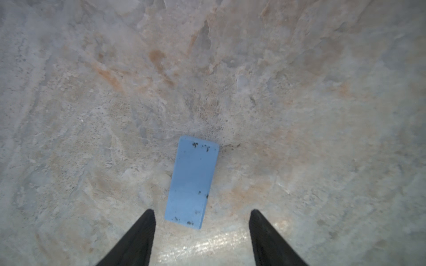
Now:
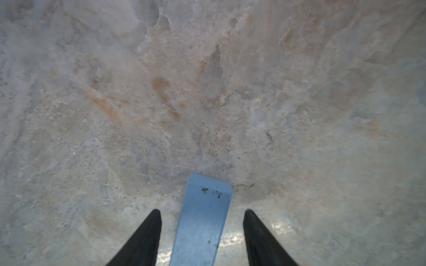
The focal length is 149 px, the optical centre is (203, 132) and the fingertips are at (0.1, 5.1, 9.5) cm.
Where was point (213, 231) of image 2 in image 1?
[203, 183]
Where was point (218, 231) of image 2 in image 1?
[207, 182]
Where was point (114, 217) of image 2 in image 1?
[116, 178]
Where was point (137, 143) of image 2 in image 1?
[137, 109]
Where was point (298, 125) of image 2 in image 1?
[277, 89]
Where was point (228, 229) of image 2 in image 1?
[217, 188]
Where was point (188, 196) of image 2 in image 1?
[180, 153]
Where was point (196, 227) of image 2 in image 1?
[187, 180]
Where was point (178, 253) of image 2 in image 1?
[172, 203]
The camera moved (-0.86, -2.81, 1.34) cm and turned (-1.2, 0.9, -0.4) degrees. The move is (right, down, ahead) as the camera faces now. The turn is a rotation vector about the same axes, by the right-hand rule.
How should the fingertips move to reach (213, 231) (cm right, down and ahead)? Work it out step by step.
Same point in image 1: (203, 183)
Lens distortion: small
Corrected for the turn = (203, 183) rotated by (1.2, -0.9, 0.4) degrees = (200, 180)
Shift in y = 180 - 231 = -51 px
Pixels from centre = 180 - 132 = 48 px
Depth = (focal length * move down - pixels from centre * move ahead) / shift = (149 * (-2.81) - 48 * 1.34) / (-51) = (-418.69 - 64.32) / (-51) = -483.01 / (-51) = 9.5 cm
Right of the camera ≈ 0.7 cm
Down from the camera ≈ 5.9 cm
Offset = (right, down, depth) - fingertips = (0.7, 5.9, 9.5) - (0.1, 5.1, 9.5) = (0.6, 0.8, 0.0) cm
Between the fingers? yes
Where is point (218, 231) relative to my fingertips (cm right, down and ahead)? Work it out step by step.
Same point in image 1: (207, 182)
Lens distortion: small
Corrected for the turn = (207, 182) rotated by (1.2, -0.9, 0.4) degrees = (204, 179)
Shift in y = 179 - 231 = -52 px
Pixels from centre = 179 - 132 = 47 px
Depth = (focal length * move down - pixels from centre * move ahead) / shift = (149 * (-2.81) - 47 * 1.34) / (-52) = (-418.69 - 62.98) / (-52) = -481.67 / (-52) = 9.3 cm
Right of the camera ≈ 0.9 cm
Down from the camera ≈ 5.7 cm
Offset = (right, down, depth) - fingertips = (0.9, 5.7, 9.3) - (0.1, 5.1, 9.5) = (0.8, 0.6, -0.2) cm
Between the fingers? yes
